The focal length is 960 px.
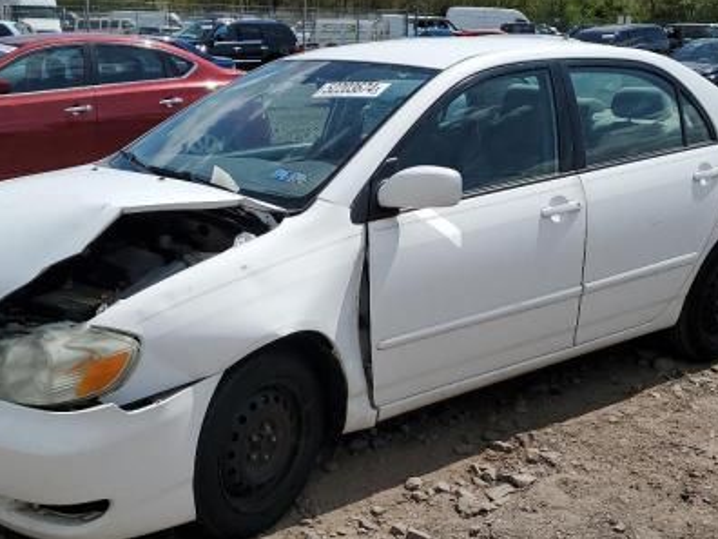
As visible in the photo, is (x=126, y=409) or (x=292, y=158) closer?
(x=126, y=409)

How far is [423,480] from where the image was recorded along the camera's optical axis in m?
3.81

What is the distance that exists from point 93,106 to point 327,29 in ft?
112

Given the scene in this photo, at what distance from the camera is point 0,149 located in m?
8.52

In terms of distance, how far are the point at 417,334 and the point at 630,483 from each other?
1077 millimetres

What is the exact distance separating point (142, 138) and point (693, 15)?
218 ft

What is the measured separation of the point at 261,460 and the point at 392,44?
2.14 meters

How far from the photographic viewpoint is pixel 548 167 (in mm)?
4083

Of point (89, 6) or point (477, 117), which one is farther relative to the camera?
point (89, 6)

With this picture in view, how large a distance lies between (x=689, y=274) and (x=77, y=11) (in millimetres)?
39052

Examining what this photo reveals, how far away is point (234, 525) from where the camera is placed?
127 inches

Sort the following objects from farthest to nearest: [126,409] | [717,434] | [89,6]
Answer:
[89,6], [717,434], [126,409]

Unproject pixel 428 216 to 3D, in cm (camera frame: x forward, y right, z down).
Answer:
(362, 26, -20)

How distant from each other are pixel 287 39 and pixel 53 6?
15.0 metres

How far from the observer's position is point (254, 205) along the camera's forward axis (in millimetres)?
3506

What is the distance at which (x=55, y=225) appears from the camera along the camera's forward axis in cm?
318

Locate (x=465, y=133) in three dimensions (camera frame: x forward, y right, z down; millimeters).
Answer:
(3875, 421, -540)

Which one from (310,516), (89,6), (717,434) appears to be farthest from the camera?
(89,6)

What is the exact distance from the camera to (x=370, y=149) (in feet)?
11.8

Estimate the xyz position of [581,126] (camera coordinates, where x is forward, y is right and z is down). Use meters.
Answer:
(4.24, 0.96, -0.62)

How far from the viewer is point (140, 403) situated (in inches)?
114

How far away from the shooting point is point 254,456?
3.26 meters

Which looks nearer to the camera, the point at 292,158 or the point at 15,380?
the point at 15,380
